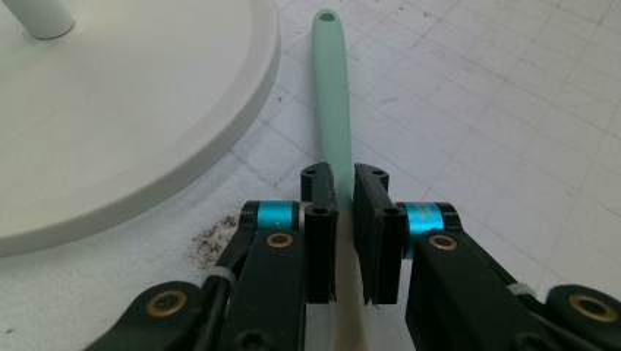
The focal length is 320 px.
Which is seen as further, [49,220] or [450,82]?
[450,82]

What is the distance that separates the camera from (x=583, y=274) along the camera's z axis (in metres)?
0.11

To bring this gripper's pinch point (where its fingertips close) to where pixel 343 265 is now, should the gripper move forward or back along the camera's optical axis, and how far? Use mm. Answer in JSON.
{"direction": "back", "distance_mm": 23}

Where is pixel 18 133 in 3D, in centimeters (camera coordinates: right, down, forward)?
(-11.1, -1.6, 12.0)

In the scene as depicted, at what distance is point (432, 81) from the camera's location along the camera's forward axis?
6.13 inches

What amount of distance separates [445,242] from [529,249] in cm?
7.4

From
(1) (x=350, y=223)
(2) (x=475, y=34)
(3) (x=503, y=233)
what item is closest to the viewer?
(1) (x=350, y=223)

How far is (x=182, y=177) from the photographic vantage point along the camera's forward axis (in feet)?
0.39

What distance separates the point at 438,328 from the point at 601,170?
127 mm

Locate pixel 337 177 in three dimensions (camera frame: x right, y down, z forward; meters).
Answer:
(0.009, 0.001, 0.102)

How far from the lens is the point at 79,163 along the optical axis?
0.376 feet

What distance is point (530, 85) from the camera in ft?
0.52

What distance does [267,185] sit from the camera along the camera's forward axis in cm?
12.6

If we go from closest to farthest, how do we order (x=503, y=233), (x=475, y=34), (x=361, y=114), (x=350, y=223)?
(x=350, y=223) → (x=503, y=233) → (x=361, y=114) → (x=475, y=34)

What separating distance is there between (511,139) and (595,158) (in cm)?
3.6

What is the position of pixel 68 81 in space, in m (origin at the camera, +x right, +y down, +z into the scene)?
(-0.102, -0.040, 0.133)

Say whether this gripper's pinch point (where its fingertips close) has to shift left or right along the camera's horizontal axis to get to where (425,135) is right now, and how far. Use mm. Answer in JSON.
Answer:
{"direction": "right", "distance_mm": 41}

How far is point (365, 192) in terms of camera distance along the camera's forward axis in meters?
0.08

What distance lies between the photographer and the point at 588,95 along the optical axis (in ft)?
0.51

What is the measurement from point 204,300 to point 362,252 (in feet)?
0.14

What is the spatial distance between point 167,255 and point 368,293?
0.237ft

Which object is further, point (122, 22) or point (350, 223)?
point (122, 22)

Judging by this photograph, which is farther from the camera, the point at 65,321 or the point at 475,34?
the point at 475,34

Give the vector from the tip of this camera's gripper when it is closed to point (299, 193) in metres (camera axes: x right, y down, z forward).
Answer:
(-0.014, 0.000, 0.008)

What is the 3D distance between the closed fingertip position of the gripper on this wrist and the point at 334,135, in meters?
0.02

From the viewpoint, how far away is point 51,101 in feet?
0.42

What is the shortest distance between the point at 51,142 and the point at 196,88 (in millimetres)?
57
